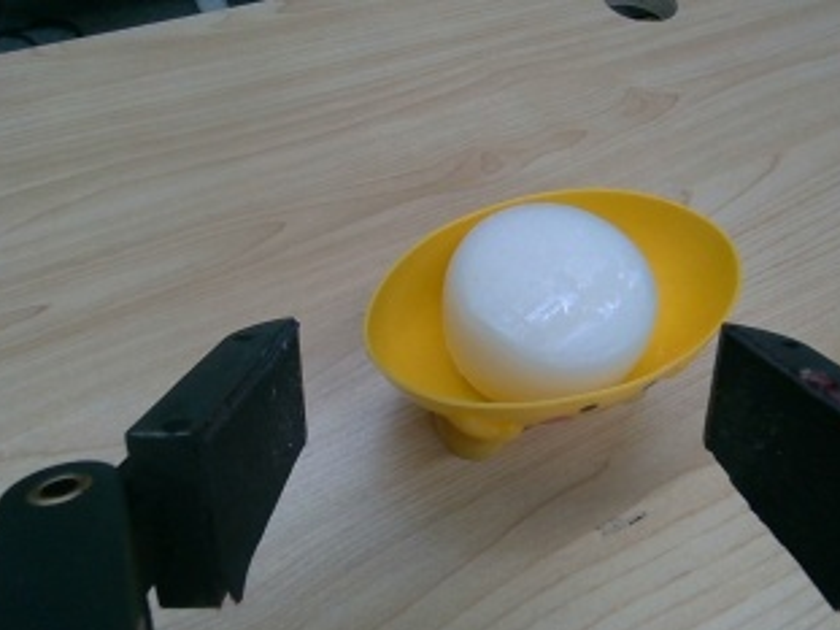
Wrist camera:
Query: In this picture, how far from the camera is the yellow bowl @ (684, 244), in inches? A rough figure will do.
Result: It's about 8in away.
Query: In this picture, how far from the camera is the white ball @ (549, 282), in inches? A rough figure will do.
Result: It's about 7in away.
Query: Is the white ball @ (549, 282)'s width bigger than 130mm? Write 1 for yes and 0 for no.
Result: 0
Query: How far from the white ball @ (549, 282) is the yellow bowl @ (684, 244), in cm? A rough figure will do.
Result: Somewhere around 6cm.
